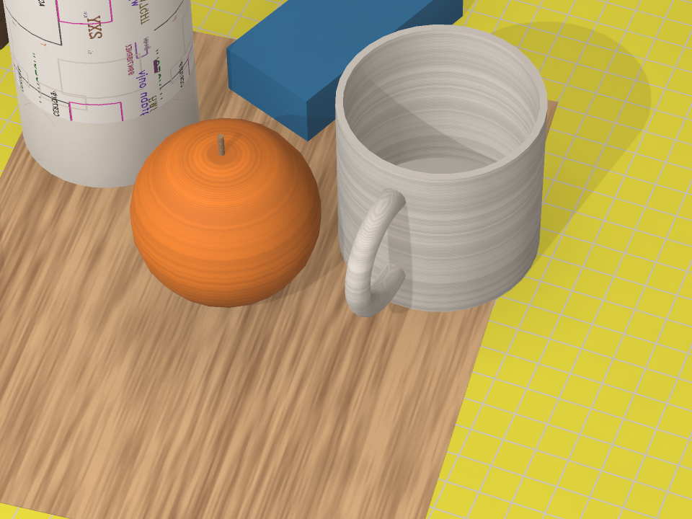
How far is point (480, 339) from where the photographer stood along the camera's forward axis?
116.4 centimetres

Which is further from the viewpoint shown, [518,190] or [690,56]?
[690,56]

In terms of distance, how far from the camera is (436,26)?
116.4cm

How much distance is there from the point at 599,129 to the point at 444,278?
4.84 inches

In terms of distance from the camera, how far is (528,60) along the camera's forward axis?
45.32 inches

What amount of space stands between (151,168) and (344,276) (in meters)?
0.097

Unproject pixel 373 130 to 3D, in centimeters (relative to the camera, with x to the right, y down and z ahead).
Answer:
(1.1, -5.3, 119.2)

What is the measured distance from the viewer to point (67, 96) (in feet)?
3.865

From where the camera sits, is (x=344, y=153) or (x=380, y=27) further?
(x=380, y=27)

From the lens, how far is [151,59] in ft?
3.839

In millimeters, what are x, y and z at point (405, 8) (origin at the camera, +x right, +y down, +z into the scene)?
(26, -108, 1249)

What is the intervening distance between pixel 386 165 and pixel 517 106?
8.3cm

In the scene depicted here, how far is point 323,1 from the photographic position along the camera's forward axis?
125.2 cm

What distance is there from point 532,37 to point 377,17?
0.074 metres

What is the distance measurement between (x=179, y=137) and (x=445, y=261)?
0.116m

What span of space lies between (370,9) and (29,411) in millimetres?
240

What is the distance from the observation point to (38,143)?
1.216 metres

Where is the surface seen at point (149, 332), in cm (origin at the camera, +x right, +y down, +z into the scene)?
(-7.9, 3.0, 116.8)

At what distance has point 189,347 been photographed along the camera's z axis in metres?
1.163

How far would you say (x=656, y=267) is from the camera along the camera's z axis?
3.895 ft
